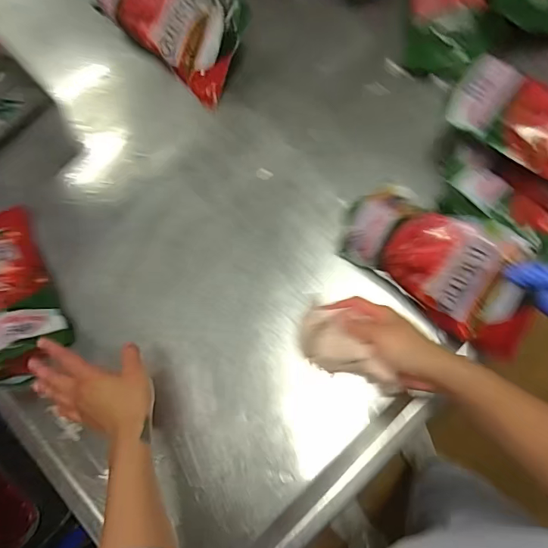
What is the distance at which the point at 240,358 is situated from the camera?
0.610m

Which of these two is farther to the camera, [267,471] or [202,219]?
[202,219]

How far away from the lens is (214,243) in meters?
0.659

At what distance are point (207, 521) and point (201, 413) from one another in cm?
13.8

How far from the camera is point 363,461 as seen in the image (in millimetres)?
522

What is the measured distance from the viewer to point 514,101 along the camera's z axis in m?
0.505

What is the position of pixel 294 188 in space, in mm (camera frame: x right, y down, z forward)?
(35, -125, 657)

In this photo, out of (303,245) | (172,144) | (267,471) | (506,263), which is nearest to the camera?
(506,263)

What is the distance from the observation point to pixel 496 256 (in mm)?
480

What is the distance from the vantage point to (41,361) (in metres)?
0.560

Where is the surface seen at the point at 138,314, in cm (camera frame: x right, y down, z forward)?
(-19.2, 6.2, 64.9)

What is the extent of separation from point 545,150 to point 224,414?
1.730 feet

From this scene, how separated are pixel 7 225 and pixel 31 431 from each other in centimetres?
31.9

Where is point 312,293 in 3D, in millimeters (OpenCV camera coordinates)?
(57, 29, 603)

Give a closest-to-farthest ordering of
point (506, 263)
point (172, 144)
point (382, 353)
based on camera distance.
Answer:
point (382, 353) → point (506, 263) → point (172, 144)

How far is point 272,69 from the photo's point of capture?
29.09 inches

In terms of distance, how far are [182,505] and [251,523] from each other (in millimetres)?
96

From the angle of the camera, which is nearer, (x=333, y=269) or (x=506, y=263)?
(x=506, y=263)

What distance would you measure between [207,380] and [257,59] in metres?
0.525

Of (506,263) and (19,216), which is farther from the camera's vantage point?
(19,216)

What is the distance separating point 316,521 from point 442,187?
458 millimetres

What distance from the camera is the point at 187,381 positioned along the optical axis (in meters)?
0.611

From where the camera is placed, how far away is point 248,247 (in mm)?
644
